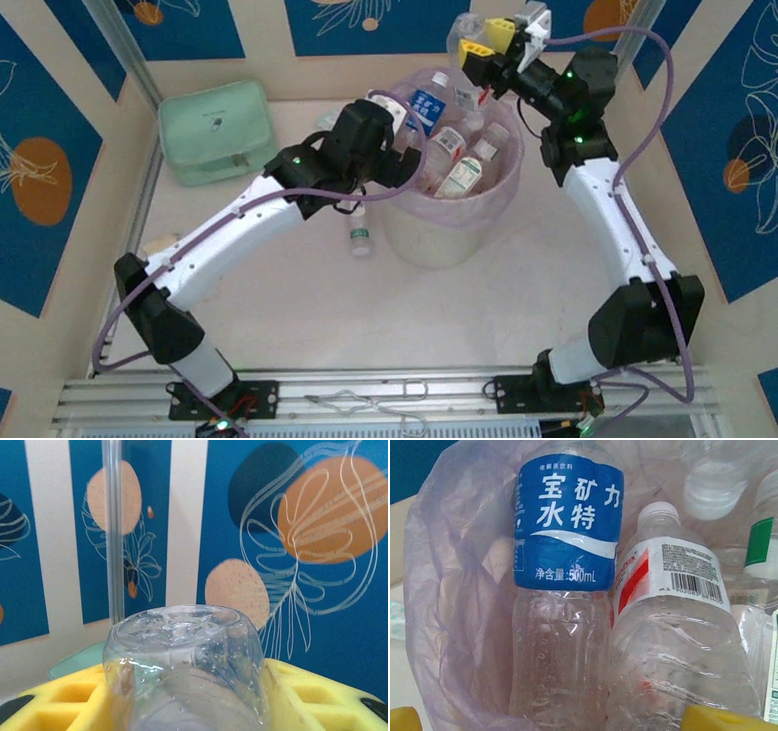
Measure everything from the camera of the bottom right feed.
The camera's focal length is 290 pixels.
Input: Can you tell how far the blue-label bottle at x=567, y=527 is from the camera? Report lengths in m. Digits only.
Output: 0.138
Input: Can you tell how far the red-and-white-label bottle at x=668, y=579 is from the camera? Report lengths in m. Digits only.
Output: 0.154
Input: In the wrist camera image, does the gripper need to move up or down to point straight at the red-and-white-label bottle at x=668, y=579?
Output: up
